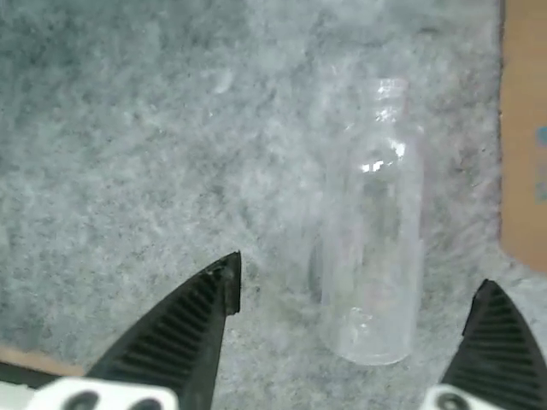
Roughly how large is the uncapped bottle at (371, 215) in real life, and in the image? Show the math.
Actual size ≈ 14.5 cm
Endpoints: (370, 364), (373, 80)
Size in pixels = √((373 - 370)² + (364 - 80)²) = 284 px
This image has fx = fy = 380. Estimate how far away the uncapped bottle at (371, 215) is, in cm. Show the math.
Depth = focal length × actual size / size in pixels = 380 × 14.5 / 284 = 19.4 cm
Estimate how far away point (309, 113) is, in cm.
16.2
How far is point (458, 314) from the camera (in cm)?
20.7
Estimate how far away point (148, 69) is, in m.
0.150
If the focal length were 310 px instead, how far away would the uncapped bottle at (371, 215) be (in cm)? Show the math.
Depth = focal length × actual size / size in pixels = 310 × 14.5 / 284 = 15.8 cm
